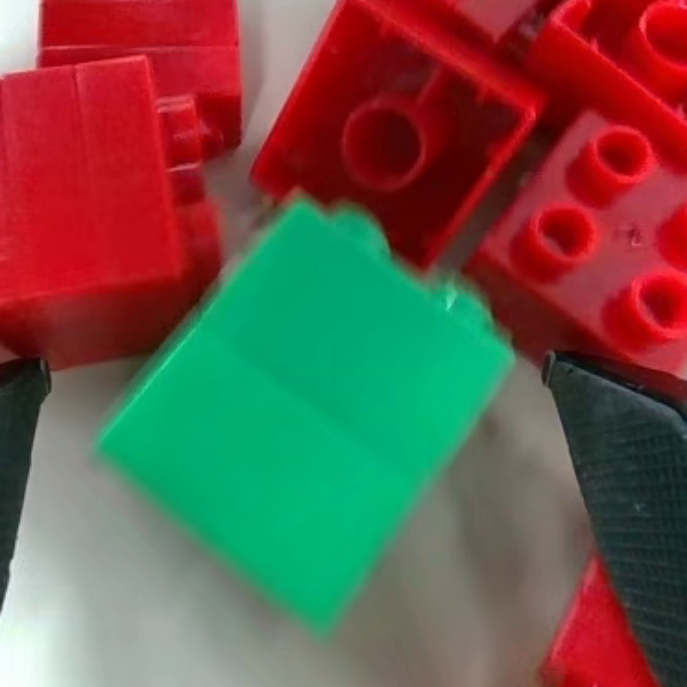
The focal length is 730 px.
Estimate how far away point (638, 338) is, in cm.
9.5
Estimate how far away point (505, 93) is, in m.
0.100
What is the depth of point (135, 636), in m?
0.101
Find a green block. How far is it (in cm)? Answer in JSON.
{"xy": [290, 425], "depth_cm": 8.5}
